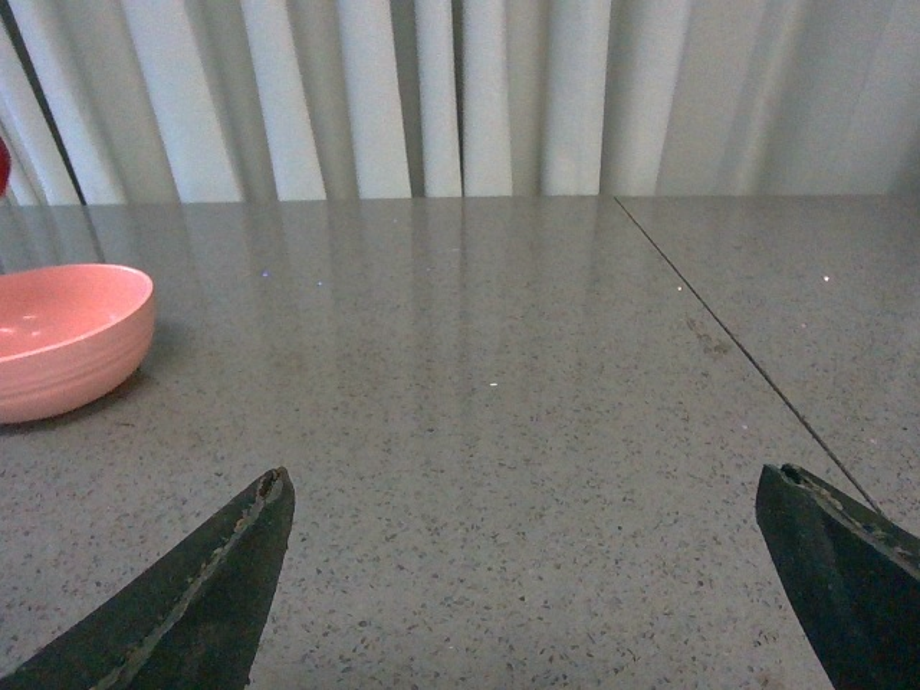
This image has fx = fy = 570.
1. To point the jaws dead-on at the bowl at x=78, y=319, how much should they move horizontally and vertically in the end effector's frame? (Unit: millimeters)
Left by 269 mm; down by 104 mm
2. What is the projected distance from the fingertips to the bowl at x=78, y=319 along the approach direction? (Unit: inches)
10.5 in
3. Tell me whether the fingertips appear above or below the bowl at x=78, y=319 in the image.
Below
